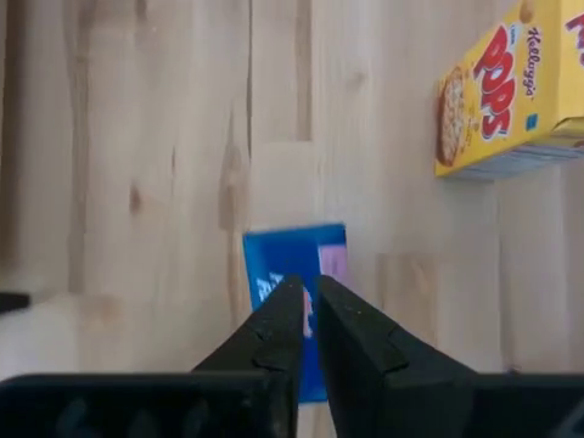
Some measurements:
- How long would a straight line from pixel (346, 353) to pixel (444, 181) be? [meters]
- The straight-line distance between pixel (346, 353) and pixel (444, 181) is 0.238m.
- How do pixel (444, 181) and pixel (578, 78) compare, which is closer to the camera?
- Of pixel (444, 181) and pixel (578, 78), the camera is closer to pixel (578, 78).
- What distance separates pixel (346, 353) from the camera? [meters]
- The z-distance from the camera to pixel (346, 353) is 0.073m.
- What's the distance from my viewpoint to pixel (533, 250)? [meters]
- The distance from the camera to pixel (533, 250) comes out to 0.283m.
- Estimate the distance that separates pixel (533, 250) and pixel (576, 366). [meters]
- The actual distance between pixel (533, 250) and pixel (576, 366) is close to 0.085m.
